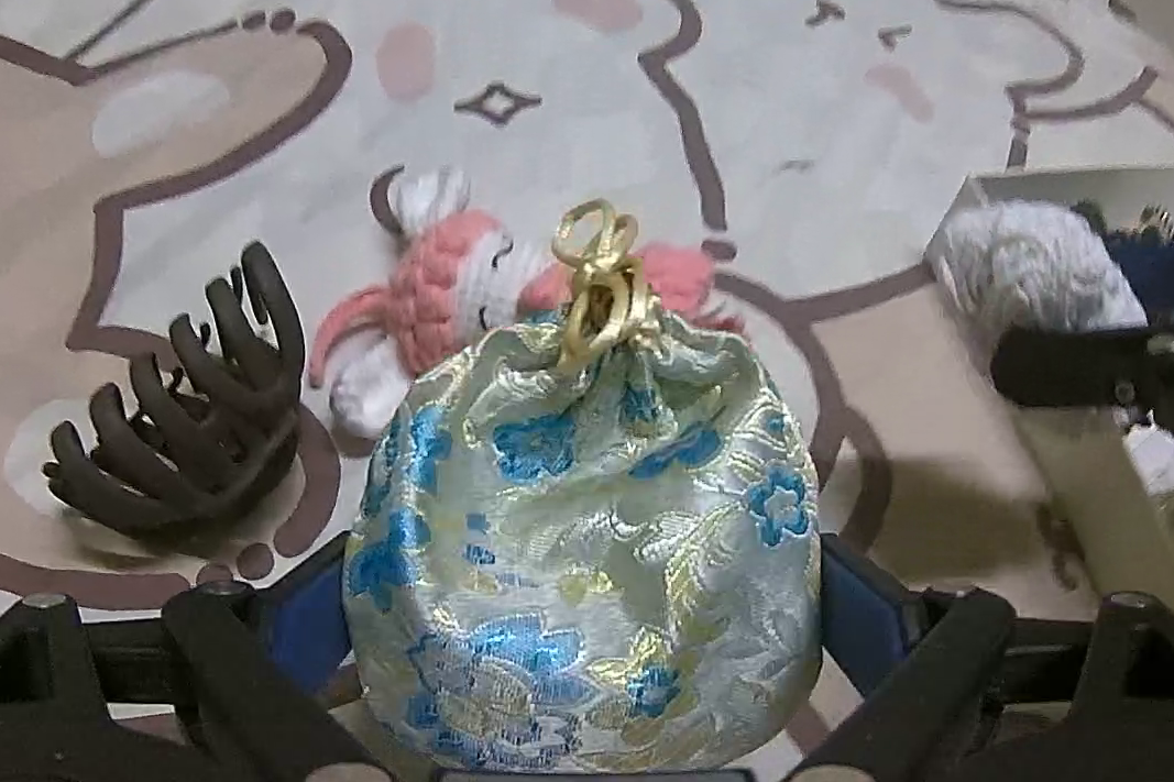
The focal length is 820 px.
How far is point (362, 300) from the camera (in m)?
0.265
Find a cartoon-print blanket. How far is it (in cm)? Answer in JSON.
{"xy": [41, 167], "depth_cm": 29.0}
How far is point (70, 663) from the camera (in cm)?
7.3
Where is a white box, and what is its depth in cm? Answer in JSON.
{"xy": [1131, 190], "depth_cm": 34.8}
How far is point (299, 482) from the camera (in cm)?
23.9
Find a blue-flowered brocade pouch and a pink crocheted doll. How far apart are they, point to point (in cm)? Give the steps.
Blue-flowered brocade pouch: pixel (580, 542), depth ≈ 12.6 cm
Pink crocheted doll: pixel (449, 301), depth ≈ 23.9 cm
Difference across the image ≈ 6.0 cm
Depth difference = 23.9 - 12.6 = 11.3 cm
Straight-line distance = √(difference across the image² + depth difference²) = √(6.0² + 11.3²) = 12.8 cm
